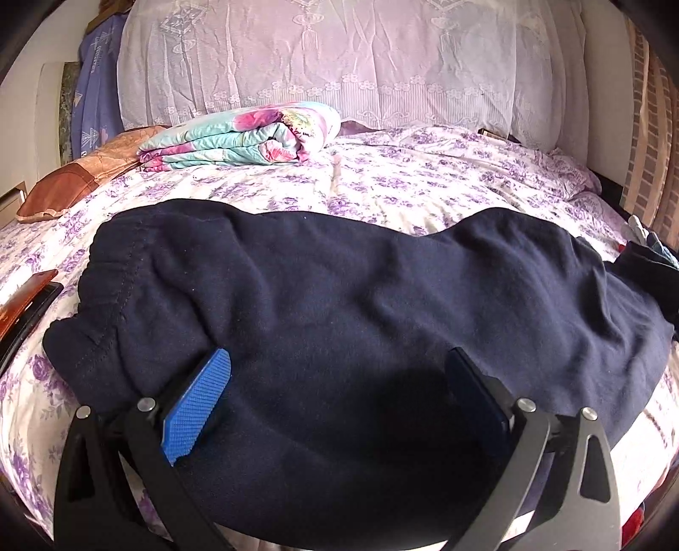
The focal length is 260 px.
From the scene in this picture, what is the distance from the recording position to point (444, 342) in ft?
0.386

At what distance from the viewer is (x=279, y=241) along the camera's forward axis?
0.150 metres

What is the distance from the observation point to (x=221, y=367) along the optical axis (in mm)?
95

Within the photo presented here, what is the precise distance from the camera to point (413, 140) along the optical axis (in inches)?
26.73

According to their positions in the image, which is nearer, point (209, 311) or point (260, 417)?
point (260, 417)

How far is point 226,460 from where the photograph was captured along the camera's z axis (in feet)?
0.237

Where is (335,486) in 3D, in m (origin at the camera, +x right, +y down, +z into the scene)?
(-0.001, 0.076, 0.073)

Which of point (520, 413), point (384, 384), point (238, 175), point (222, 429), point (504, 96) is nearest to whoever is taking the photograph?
point (520, 413)

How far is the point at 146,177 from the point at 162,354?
1.734 ft

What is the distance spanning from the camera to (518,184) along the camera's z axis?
540 mm

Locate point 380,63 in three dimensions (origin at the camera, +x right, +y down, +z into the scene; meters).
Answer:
(0.138, -0.694, 0.620)

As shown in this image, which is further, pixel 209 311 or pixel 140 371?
pixel 209 311

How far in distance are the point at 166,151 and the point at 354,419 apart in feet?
2.089

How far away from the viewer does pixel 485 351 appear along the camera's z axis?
0.380 feet

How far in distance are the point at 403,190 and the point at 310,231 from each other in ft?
0.949

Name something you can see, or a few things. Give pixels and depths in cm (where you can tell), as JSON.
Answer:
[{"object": "floral bed sheet", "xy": [403, 182], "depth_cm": 42.9}, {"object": "folded floral quilt", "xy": [242, 136], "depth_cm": 43.5}, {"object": "brown pillow", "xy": [81, 178]}, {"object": "lace-covered headboard", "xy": [340, 55]}]

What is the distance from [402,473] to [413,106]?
2.976 feet

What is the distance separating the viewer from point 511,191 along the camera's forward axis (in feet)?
1.654
